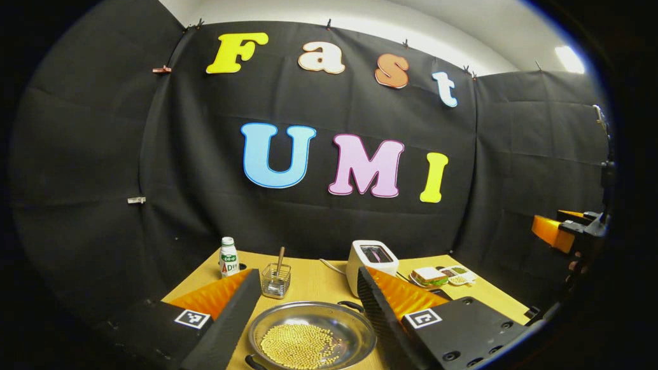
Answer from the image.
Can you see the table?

yes

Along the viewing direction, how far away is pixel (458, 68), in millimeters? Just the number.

1040

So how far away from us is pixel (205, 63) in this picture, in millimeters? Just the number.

743

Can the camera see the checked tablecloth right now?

no

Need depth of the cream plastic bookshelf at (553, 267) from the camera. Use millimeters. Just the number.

no cream plastic bookshelf in view

